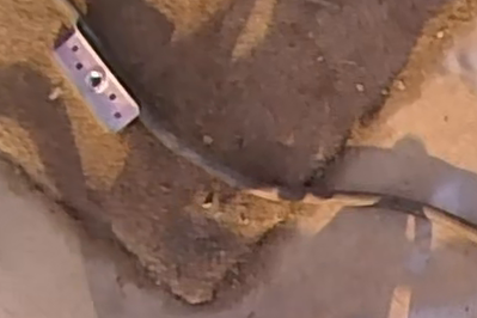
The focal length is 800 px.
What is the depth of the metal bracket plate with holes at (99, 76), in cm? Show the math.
Edge pixels: (60, 36), (129, 124)
Actual size ≈ 9.0 cm
Apparent size = sqrt((129 - 60)^2 + (124 - 36)^2) = 112 px
Distance from the camera = focal length * actual size / apparent size = 800 * 9.0 / 112 = 64.3 cm
